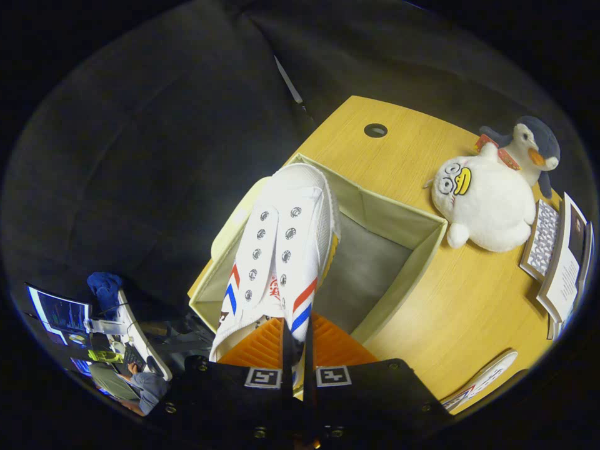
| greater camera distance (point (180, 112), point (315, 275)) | Point (180, 112). |
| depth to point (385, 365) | 61 mm. |
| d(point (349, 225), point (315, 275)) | 251 mm. |
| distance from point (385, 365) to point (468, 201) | 279 mm. |
